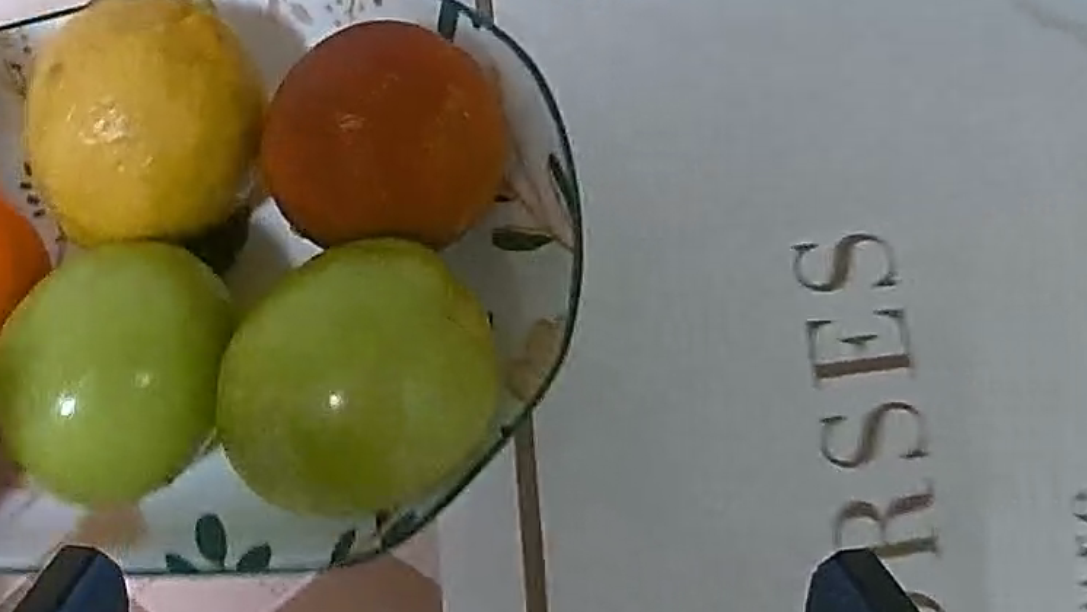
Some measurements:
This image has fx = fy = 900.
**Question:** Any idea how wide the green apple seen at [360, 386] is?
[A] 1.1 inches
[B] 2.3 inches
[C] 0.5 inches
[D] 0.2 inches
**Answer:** B

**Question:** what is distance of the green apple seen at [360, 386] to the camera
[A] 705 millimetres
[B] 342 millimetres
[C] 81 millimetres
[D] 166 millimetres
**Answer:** D

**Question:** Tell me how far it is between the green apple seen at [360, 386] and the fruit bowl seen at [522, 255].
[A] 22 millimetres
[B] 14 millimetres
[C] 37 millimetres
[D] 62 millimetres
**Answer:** D

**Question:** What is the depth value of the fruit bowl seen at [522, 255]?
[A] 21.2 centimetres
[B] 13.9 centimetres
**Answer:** A

